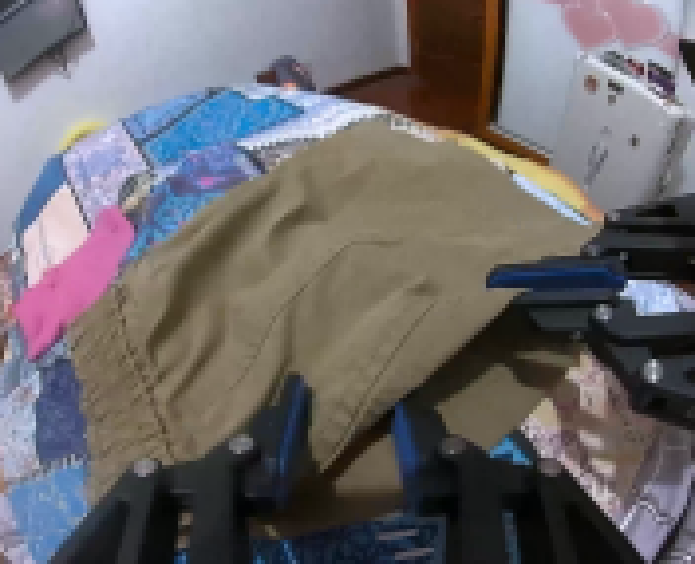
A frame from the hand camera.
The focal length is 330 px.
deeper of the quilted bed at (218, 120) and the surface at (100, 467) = The quilted bed at (218, 120).
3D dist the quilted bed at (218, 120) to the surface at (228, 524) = 611 mm.
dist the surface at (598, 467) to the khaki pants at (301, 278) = 187 mm.
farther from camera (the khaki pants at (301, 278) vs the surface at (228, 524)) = The khaki pants at (301, 278).
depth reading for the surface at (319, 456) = 97 mm.
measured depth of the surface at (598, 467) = 110 mm.
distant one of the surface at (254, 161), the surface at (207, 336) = The surface at (254, 161).
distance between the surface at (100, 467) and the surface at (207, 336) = 88 mm.
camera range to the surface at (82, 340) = 152 mm.
